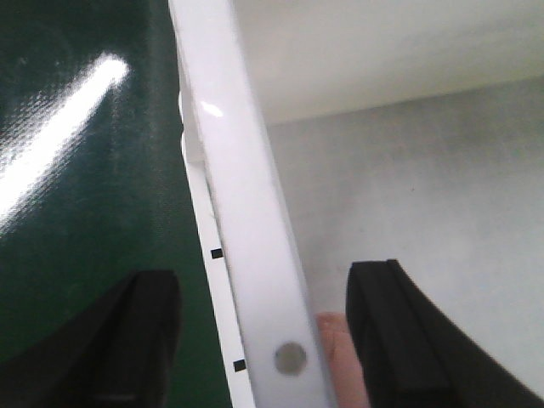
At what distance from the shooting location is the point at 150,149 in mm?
325

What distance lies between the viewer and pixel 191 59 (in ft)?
0.370

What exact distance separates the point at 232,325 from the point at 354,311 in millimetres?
207

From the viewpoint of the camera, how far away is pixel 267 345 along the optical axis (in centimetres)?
9.3

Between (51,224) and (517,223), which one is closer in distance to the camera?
(51,224)

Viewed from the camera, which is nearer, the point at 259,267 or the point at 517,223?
the point at 259,267

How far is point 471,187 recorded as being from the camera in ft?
1.127

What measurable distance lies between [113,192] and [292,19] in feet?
0.619

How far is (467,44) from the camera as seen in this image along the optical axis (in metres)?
0.279

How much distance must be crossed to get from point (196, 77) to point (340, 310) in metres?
0.235

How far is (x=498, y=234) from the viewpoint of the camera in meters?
0.335

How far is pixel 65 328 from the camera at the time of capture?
8.4cm

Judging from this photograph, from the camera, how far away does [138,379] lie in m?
0.074

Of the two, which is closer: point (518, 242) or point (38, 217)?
point (38, 217)

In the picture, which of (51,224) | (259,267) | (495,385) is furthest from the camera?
(51,224)

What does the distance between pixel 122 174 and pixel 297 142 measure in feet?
0.448

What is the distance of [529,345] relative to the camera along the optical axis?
0.318 meters

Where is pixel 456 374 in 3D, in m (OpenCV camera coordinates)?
(0.033, 0.031, 0.071)

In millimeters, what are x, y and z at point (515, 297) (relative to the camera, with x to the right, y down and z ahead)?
(195, 85, 324)

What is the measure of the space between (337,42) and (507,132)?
0.215 metres

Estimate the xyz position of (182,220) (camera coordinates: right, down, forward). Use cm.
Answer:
(-5.9, 2.6, 31.4)

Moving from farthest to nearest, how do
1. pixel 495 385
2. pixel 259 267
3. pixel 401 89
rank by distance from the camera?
pixel 401 89 → pixel 259 267 → pixel 495 385

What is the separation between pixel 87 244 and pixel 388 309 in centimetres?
26.1
